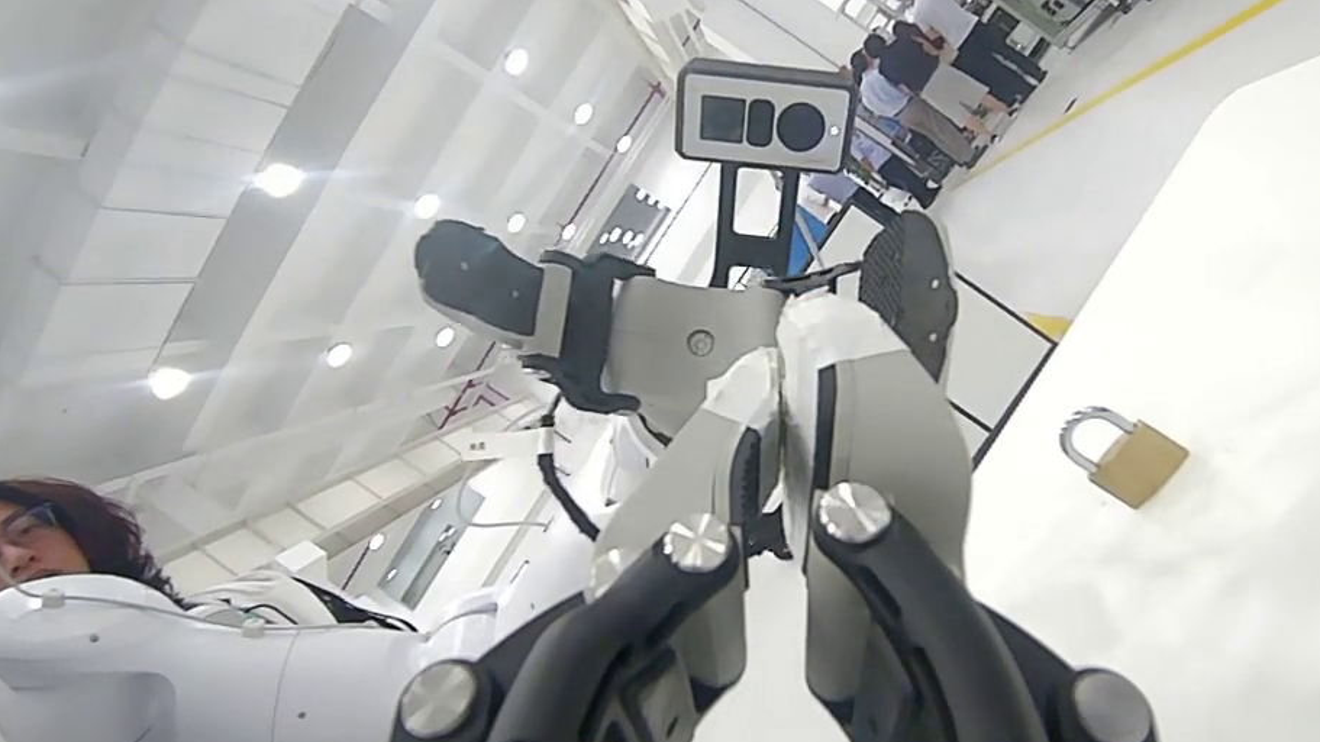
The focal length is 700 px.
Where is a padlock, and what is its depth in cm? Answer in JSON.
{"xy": [1141, 458], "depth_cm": 37.2}
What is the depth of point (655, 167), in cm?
616.2
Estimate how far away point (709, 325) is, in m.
0.24
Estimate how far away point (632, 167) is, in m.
6.17
